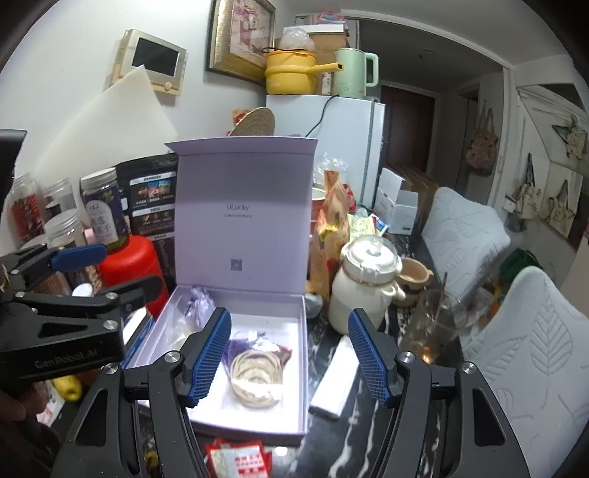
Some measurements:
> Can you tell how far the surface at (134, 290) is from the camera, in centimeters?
approximately 11.4 cm
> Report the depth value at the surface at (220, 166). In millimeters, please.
approximately 326 mm
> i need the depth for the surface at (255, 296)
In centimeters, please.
approximately 36.1 cm
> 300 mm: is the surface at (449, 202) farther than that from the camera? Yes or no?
yes
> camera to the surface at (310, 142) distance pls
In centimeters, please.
approximately 28.1 cm
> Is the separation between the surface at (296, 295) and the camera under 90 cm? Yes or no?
yes
